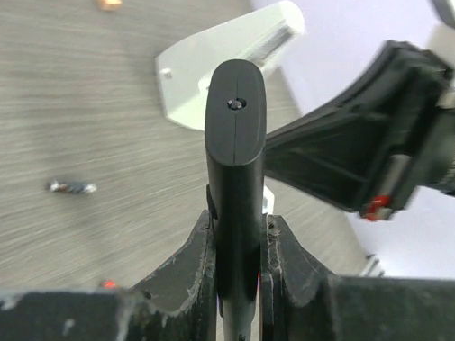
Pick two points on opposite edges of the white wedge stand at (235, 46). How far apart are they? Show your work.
True size ≈ 20.8 cm
Edges: (163, 107), (289, 1)
Size in the image = √((289 − 163)² + (107 − 1)²) = 165 px
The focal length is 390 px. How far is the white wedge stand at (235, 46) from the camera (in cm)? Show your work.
Depth = focal length × true size ÷ size in the image = 390 × 20.8 ÷ 165 = 49.2 cm
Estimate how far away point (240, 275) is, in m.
0.114
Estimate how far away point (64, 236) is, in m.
0.346
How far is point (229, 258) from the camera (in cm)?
10.8
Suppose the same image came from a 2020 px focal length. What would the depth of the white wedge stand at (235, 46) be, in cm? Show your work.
Depth = focal length × true size ÷ size in the image = 2020 × 20.8 ÷ 165 = 254.6 cm
